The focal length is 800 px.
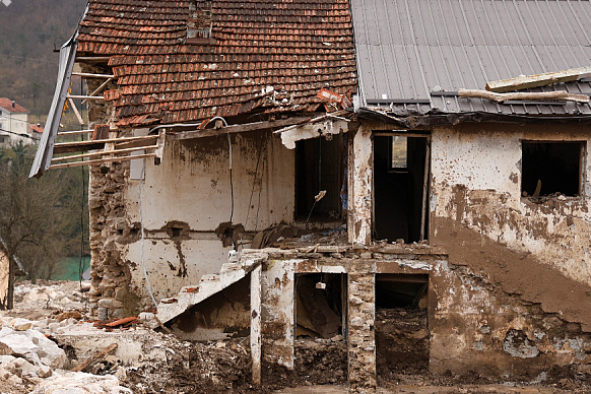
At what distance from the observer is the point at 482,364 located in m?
12.9

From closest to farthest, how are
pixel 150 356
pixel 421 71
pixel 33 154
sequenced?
pixel 150 356 → pixel 421 71 → pixel 33 154

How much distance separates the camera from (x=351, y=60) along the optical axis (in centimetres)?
1423

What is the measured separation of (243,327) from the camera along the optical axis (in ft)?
43.5

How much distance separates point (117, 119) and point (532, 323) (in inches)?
304

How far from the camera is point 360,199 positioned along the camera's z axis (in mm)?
12844

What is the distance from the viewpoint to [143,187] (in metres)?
14.5

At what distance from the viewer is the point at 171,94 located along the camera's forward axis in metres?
13.9

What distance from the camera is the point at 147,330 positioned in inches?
488

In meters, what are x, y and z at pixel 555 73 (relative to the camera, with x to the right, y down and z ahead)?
(4.32, -2.05, 13.25)

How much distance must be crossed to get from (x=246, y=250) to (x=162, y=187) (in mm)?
2453

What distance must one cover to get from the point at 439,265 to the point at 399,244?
2.36ft

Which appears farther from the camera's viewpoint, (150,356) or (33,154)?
(33,154)

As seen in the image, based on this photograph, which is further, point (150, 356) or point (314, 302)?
point (314, 302)

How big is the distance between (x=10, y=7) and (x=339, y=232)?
2432 inches

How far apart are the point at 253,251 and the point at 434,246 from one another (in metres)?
2.90

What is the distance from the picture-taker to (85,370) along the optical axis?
11.3 m

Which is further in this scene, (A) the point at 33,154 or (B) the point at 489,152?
(A) the point at 33,154

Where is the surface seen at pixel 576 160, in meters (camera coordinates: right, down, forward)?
(5.69, -0.73, 16.12)

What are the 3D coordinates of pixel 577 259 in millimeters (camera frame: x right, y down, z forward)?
(4562, 1010, 12839)

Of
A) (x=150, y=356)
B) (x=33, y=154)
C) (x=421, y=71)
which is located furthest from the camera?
(x=33, y=154)

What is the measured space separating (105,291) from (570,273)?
26.6 ft

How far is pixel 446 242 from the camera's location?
12.8m
